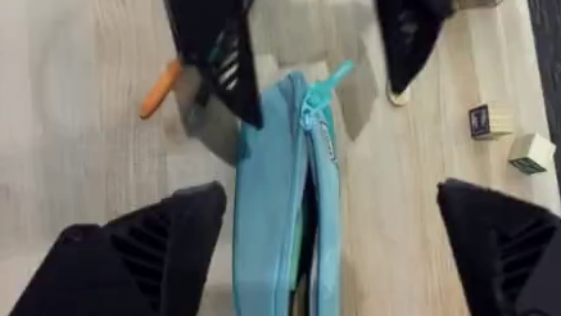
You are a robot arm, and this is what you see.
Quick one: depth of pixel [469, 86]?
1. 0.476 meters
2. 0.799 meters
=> 1.
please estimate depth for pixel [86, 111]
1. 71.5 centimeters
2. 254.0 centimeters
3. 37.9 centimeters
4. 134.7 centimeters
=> 3.
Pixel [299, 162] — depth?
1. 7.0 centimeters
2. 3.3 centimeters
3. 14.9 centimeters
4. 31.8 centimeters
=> 4.
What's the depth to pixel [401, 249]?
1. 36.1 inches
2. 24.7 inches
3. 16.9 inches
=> 3.
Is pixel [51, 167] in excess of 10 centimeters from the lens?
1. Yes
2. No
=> 1.
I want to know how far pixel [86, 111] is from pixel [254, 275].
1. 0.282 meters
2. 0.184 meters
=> 2.
